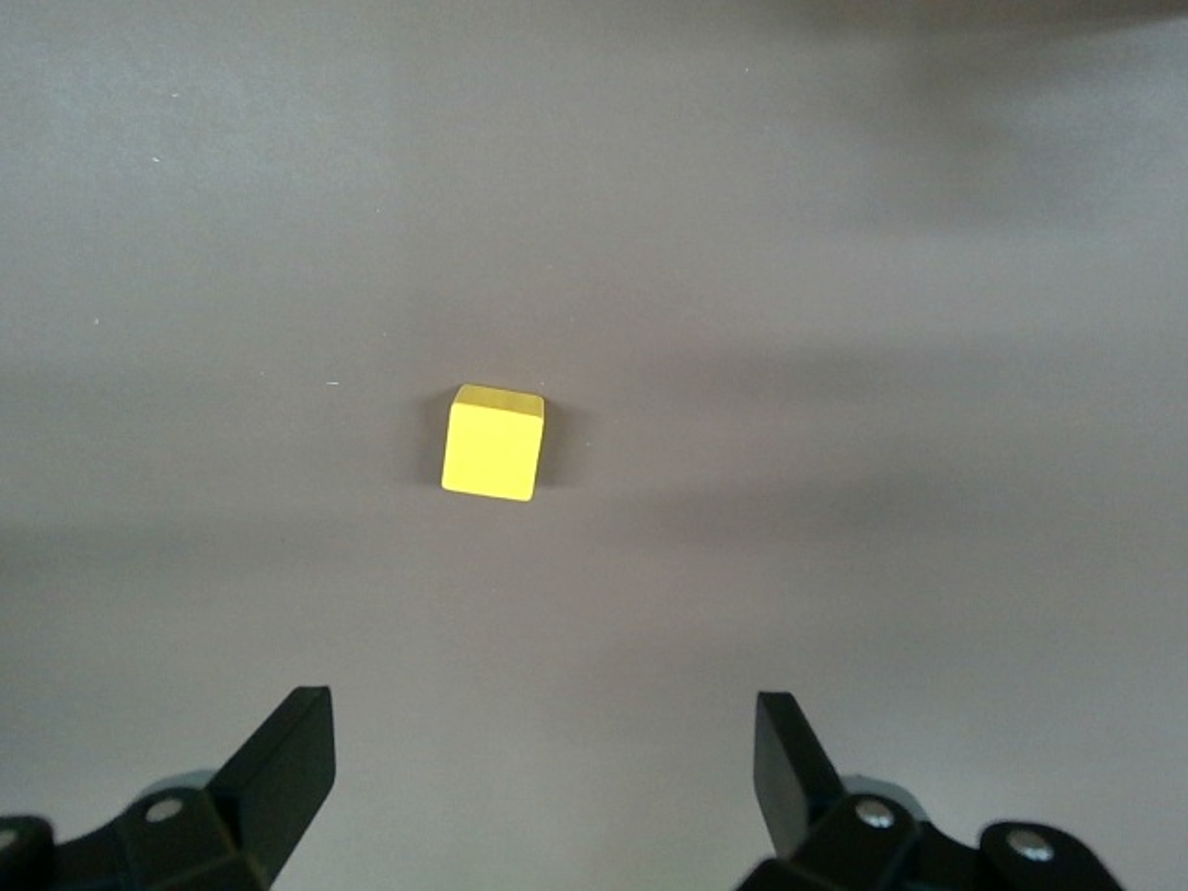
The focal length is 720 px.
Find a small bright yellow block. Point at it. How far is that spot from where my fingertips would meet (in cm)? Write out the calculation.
Where the fingertips would meet: at (551, 710), depth: about 16.4 cm
Small bright yellow block: at (496, 426), depth: about 37.9 cm
Ahead = object depth - fingertip depth = 37.9 - 16.4 = 21.5 cm
Right of the fingertips: about -4.3 cm
Down from the fingertips: about -7.2 cm
Total distance = sqrt(ahead^2 + right^2 + down^2) = sqrt(21.5^2 + (-4.3)^2 + (-7.2)^2) = 23.1 cm
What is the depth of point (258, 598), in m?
0.452
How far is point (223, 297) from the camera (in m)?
0.396
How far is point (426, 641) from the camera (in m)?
0.469
